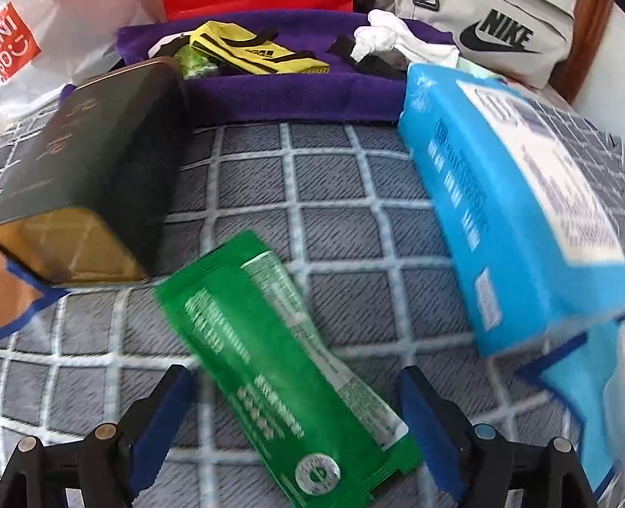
(1) Quick one: depth of the point at 111,292? A rough figure will do.
Solution: It's roughly 0.12 m from the lens.
(2) Quick one: depth of the point at 145,137? A rough figure will do.
Solution: It's roughly 0.12 m from the lens.
(3) Quick one: depth of the point at 211,86? A rough figure will do.
Solution: It's roughly 0.16 m from the lens.
(4) Quick one: depth of the point at 300,247? A rough figure will do.
Solution: It's roughly 0.14 m from the lens.
(5) Quick one: depth of the point at 157,121? A rough figure will do.
Solution: It's roughly 0.13 m from the lens.
(6) Quick one: depth of the point at 262,286? A rough figure will do.
Solution: It's roughly 0.12 m from the lens.
(7) Where along the depth axis is the point at 38,294, counting from the camera? A rough figure will do.
Solution: Looks like 0.12 m.
